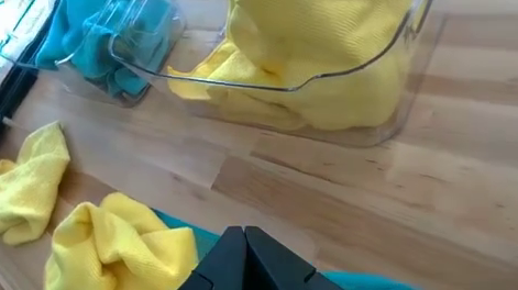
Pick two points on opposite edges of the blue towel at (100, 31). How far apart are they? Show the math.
Real size ≈ 14.2 cm
Edges: (55, 13), (164, 57)
Apparent size = sqrt((164 - 55)^2 + (57 - 13)^2) = 118 px
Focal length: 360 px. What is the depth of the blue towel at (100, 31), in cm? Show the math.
Depth = focal length * real size / apparent size = 360 * 14.2 / 118 = 43.3 cm
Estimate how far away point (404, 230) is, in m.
0.24
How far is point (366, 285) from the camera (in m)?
0.24
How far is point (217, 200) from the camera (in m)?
0.34
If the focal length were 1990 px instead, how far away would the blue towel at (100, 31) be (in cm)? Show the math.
Depth = focal length * real size / apparent size = 1990 * 14.2 / 118 = 239.5 cm
